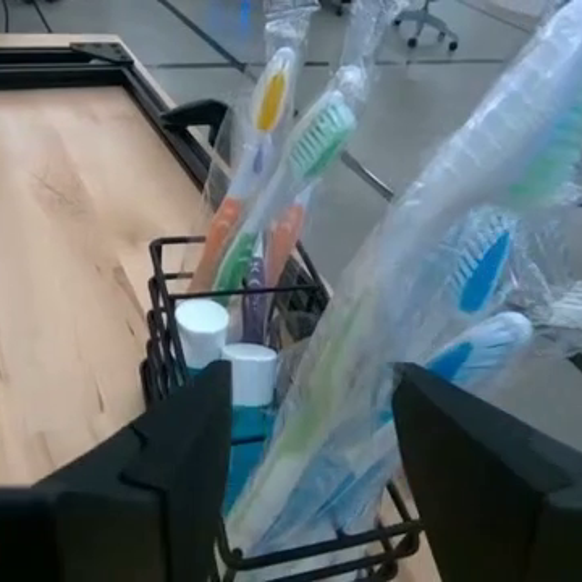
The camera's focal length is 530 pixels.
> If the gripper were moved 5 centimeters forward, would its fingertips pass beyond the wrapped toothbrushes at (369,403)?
yes
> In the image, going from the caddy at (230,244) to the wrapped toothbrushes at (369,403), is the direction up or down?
down
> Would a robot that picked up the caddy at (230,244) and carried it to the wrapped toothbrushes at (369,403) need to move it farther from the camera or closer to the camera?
closer
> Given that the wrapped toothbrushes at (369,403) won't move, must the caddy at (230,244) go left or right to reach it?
right
